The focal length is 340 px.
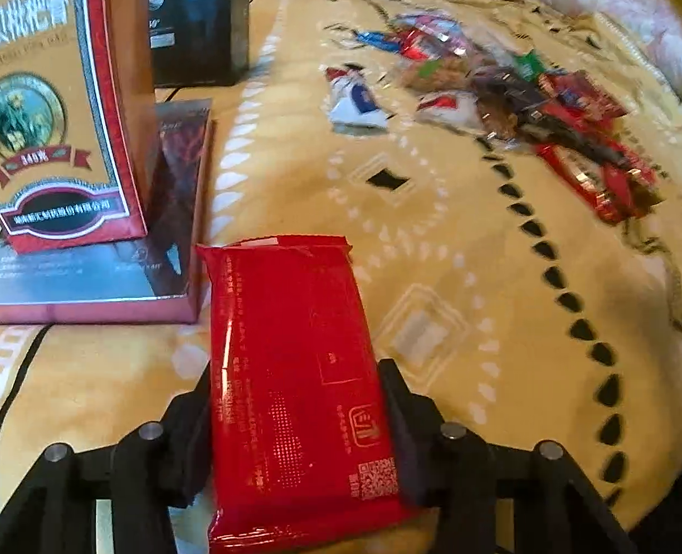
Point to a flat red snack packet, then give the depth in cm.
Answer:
(292, 370), 9.6 cm

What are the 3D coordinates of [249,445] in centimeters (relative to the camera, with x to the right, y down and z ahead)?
(-2.4, 4.5, 8.1)

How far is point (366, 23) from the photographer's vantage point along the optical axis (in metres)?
0.447

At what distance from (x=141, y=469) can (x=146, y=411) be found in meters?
0.053

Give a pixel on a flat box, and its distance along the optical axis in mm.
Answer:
(103, 270), 120 mm

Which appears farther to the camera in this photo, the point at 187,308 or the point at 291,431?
the point at 187,308

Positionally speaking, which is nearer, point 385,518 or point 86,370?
point 385,518

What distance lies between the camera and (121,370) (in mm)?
110

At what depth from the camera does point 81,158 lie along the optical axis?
0.317 ft

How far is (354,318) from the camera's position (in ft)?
0.365

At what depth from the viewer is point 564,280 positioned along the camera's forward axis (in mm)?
160

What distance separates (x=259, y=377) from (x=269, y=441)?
19mm

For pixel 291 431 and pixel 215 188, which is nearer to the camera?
pixel 291 431

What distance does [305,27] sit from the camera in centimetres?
39.6

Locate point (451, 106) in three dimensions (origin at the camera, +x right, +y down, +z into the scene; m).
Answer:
(0.094, -0.140, 0.249)

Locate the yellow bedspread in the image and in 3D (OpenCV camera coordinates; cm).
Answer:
(476, 270), at (6.6, -0.3, 15.7)

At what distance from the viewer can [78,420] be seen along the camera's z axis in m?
0.093

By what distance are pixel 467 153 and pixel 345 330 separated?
0.183 meters

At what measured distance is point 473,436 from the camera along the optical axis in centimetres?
7.6

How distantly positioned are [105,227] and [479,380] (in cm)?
17.0
